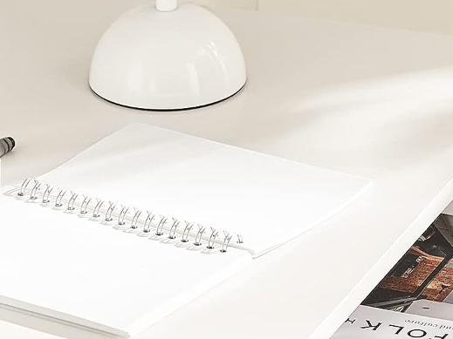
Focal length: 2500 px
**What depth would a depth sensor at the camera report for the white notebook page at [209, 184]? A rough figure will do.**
5 feet.

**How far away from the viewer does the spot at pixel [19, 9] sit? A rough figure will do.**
6 feet.

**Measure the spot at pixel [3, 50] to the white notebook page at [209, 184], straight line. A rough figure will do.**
1 foot.

